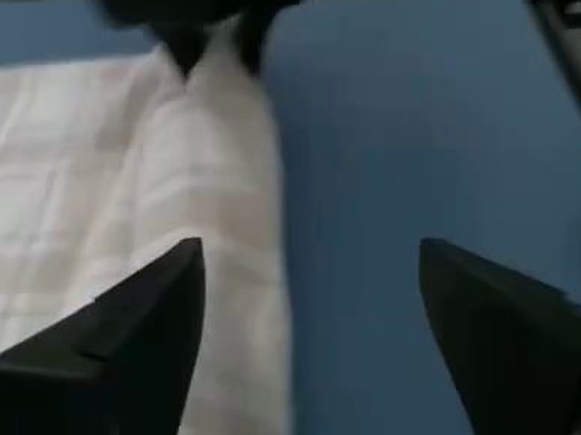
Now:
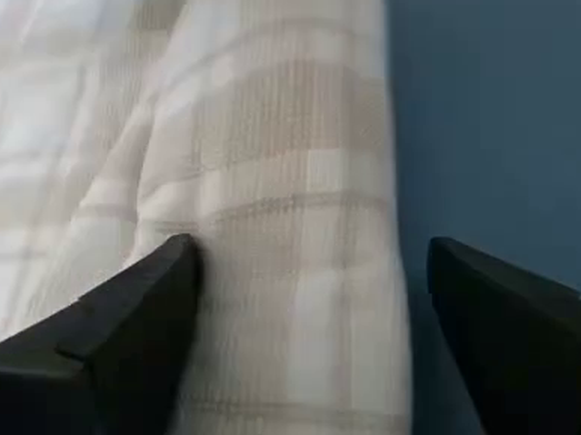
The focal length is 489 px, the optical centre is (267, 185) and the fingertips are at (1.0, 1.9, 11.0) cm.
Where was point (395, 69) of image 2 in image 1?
[285, 203]
